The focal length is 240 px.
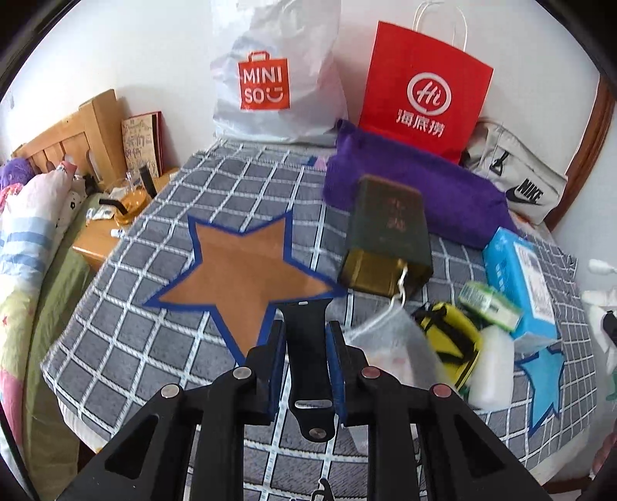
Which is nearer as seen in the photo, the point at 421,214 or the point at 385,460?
the point at 385,460

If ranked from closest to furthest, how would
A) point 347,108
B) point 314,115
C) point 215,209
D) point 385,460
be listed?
1. point 385,460
2. point 215,209
3. point 314,115
4. point 347,108

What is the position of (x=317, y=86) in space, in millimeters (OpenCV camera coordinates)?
(19, -270, 278)

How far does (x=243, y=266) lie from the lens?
23.4cm

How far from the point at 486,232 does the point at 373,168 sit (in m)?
0.214

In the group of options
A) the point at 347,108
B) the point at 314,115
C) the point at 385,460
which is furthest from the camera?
the point at 347,108

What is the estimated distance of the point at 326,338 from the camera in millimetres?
114

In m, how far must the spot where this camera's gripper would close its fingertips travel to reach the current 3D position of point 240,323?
0.092

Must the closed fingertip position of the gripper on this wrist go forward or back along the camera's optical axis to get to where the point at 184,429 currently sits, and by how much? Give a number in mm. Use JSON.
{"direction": "back", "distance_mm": 73}

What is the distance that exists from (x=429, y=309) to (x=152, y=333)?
0.259 metres

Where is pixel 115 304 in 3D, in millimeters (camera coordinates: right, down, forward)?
(-197, 38, 186)

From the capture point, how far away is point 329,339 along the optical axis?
4.34 inches

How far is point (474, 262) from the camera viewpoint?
27.6 centimetres

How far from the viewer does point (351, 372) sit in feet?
0.268

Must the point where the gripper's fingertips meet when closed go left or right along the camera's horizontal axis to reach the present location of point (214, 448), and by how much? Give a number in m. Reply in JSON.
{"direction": "left", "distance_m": 0.023}

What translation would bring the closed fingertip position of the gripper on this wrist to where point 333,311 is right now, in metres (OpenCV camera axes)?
(0.027, 0.006, 0.087)

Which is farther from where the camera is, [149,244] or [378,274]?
[149,244]

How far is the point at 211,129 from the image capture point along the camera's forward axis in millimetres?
543

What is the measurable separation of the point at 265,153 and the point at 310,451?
0.405 m

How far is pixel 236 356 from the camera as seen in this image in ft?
0.604

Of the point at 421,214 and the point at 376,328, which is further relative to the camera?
the point at 421,214

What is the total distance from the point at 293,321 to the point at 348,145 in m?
0.329

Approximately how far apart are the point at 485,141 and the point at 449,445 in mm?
560

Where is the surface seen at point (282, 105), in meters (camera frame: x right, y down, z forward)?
(-0.035, -0.254, 0.306)

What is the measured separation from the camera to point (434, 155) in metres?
0.384

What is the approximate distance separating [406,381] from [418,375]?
10 mm

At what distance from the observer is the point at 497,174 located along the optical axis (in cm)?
35.7
